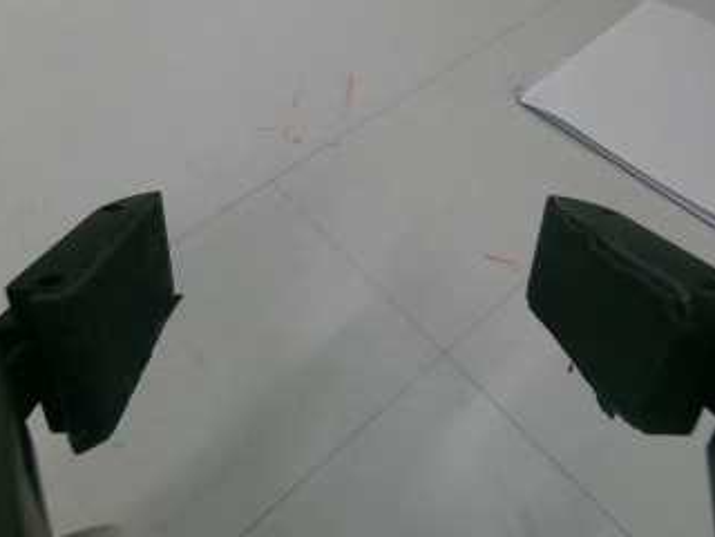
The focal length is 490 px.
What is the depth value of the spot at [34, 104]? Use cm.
19.9 cm

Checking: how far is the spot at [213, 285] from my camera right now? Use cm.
16.0 cm

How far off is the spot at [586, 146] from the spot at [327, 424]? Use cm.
15.1 cm

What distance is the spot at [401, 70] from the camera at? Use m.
0.220 m

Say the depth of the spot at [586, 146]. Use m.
0.202 m

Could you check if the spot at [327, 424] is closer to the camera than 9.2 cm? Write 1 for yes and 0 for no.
0

